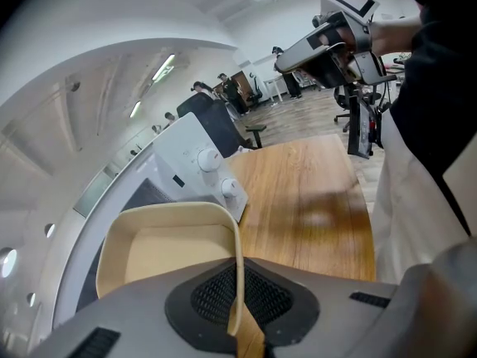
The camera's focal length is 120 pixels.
Question: Would you mind estimating how wide the knob panel located at (204, 164) is, in metres? Round it.
Answer: 0.04m

Question: How far back from the lens is the empty container located at (167, 252), in metres? Round it.
Answer: 0.13m

